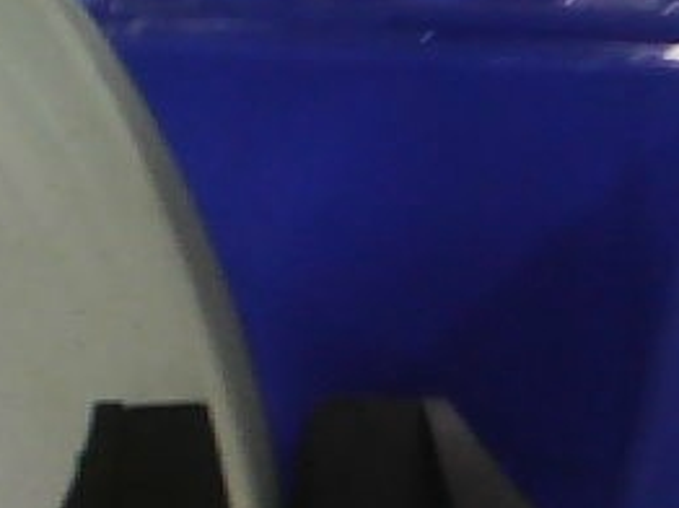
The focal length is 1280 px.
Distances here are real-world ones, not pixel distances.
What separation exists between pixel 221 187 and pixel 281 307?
54mm

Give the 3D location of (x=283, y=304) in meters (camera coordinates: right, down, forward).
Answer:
(-0.022, 0.020, 0.513)

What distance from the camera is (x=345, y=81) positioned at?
460 mm

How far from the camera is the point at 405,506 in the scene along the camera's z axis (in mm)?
105

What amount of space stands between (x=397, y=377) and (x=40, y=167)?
1.223ft

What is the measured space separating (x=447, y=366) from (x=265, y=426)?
0.38 m

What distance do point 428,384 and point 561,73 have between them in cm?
13.9

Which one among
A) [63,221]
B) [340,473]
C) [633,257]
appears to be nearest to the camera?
[340,473]

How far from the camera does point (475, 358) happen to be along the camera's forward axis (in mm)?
494

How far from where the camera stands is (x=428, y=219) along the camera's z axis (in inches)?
18.66

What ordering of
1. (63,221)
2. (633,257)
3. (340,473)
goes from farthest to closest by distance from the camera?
1. (633,257)
2. (63,221)
3. (340,473)

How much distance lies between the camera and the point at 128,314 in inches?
5.64

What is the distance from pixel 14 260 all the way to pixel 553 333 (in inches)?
13.79

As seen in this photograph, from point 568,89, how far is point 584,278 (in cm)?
7.2

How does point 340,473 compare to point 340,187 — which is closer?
point 340,473

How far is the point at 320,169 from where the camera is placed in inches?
18.94

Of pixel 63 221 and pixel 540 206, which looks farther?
pixel 540 206

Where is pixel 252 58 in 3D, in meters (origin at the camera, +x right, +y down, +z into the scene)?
(-0.032, -0.072, 0.468)

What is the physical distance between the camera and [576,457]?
0.50 meters

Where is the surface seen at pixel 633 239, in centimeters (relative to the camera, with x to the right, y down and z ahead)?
(10.1, -0.5, 45.0)

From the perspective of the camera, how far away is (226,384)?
12.1 cm

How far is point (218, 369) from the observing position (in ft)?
0.40

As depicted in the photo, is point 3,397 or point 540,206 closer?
point 3,397
